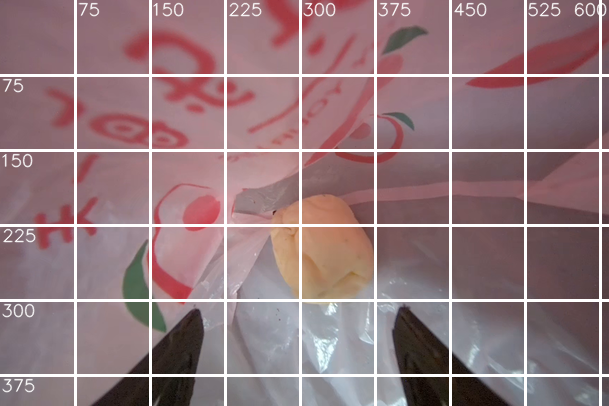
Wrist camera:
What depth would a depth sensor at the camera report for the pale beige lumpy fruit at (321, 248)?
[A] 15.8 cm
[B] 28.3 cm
[A]
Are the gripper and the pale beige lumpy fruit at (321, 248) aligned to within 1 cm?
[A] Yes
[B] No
[B]
